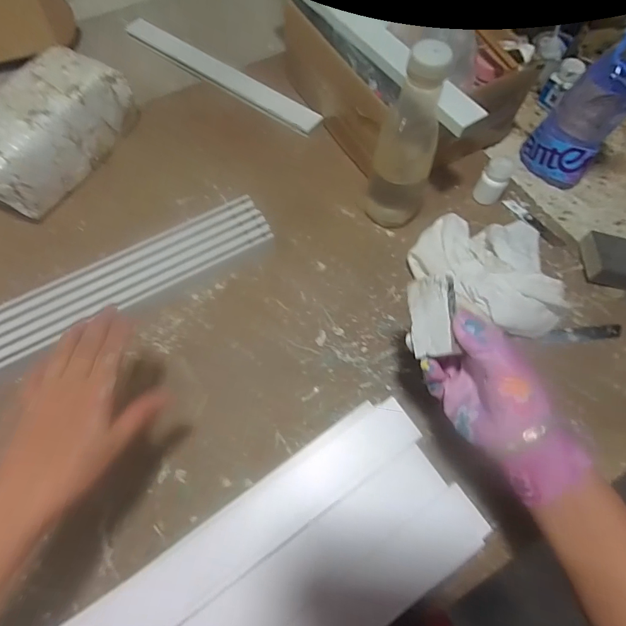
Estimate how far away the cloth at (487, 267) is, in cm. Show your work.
Edges: (425, 229), (568, 310)
Actual size ≈ 21.3 cm
Size in pixels = √((568 − 425)² + (310 − 229)²) = 164 px
Focal length ≈ 380 px
Depth = focal length × actual size / size in pixels = 380 × 21.3 / 164 = 49.4 cm
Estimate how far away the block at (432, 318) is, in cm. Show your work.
Edges: (427, 277), (433, 358)
Actual size ≈ 7.2 cm
Size in pixels = √((433 − 427)² + (358 − 277)²) = 81 px
Depth = focal length × actual size / size in pixels = 380 × 7.2 / 81 = 33.8 cm
